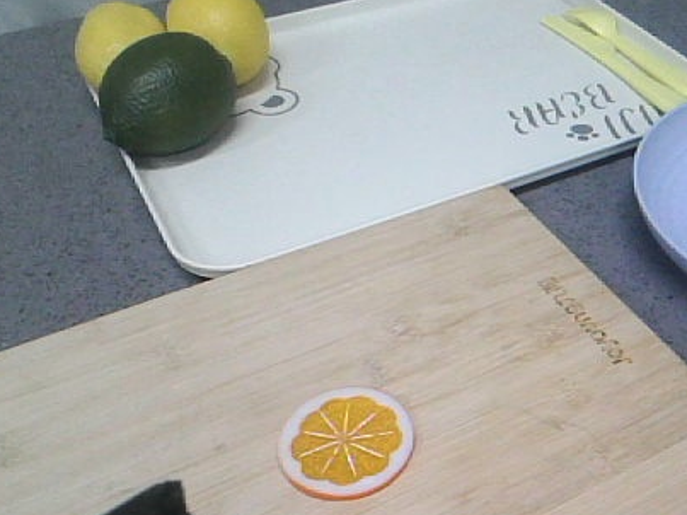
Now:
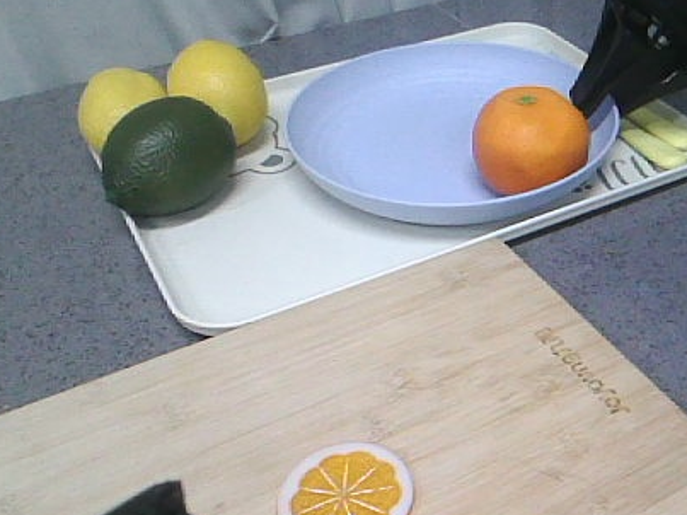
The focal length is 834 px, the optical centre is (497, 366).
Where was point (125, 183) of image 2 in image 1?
[123, 120]
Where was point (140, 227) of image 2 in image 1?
[139, 167]
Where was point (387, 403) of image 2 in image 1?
[389, 349]
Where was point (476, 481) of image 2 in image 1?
[477, 429]
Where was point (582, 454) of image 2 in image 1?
[583, 404]
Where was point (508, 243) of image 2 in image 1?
[513, 190]
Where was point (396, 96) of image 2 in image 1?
[400, 38]
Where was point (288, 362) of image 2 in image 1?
[289, 306]
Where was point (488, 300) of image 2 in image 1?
[491, 249]
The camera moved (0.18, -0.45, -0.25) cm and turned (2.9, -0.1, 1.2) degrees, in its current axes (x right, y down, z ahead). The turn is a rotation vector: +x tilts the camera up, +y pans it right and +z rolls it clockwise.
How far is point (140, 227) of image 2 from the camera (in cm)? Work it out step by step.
Same point in image 1: (139, 167)
Lens distortion: small
Without the rotation = (139, 167) rotated by (-2.9, 0.1, -1.2) degrees = (141, 219)
Parallax in y = 219 - 227 = -8 px, too small to triangulate
Depth ≈ 52.3 cm
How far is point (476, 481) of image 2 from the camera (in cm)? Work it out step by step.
Same point in image 1: (477, 429)
Lens distortion: small
Without the rotation = (477, 429) rotated by (-2.9, 0.1, -1.2) degrees = (480, 472)
Parallax in y = 472 - 481 = -9 px, too small to triangulate
Depth ≈ 36.7 cm
